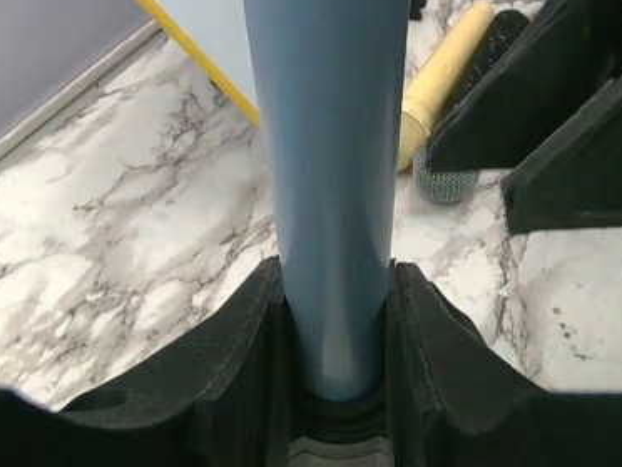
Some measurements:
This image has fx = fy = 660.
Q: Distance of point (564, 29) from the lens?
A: About 8.1 inches.
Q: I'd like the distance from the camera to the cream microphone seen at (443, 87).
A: About 20.8 inches.
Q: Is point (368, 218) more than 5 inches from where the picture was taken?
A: Nope.
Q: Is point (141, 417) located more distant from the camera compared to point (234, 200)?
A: Nope.
